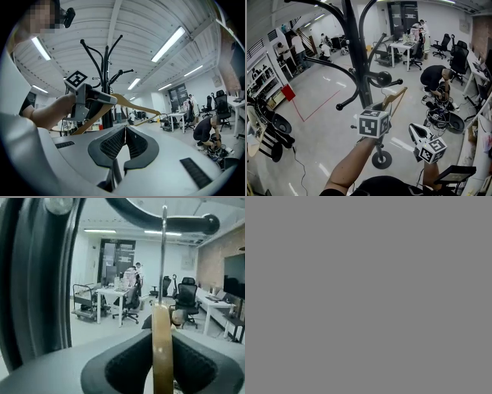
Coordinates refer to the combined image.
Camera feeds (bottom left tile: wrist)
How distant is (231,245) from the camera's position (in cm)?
205.8

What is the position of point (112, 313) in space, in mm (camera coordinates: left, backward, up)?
(283, -3499, -470)

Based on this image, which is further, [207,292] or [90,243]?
[90,243]

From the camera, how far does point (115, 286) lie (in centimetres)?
301.9

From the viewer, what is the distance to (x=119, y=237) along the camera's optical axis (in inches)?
183.45

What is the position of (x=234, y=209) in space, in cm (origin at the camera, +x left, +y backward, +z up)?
(-233.9, -151.4, 182.8)

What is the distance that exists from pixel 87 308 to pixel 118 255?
2.669m

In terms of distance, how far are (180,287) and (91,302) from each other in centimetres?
221.2

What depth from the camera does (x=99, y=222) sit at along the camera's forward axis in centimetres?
412.5

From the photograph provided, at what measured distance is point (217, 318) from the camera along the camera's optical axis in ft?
8.876

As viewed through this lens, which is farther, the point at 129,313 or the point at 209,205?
the point at 129,313

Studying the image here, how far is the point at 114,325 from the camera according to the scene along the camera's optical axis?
286.9 centimetres

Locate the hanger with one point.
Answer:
[163,382]

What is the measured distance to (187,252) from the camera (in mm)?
4190

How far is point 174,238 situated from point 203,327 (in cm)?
324.6

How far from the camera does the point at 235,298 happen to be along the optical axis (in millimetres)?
1833

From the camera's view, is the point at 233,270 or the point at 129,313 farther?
the point at 129,313

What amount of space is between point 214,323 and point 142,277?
7.568 feet
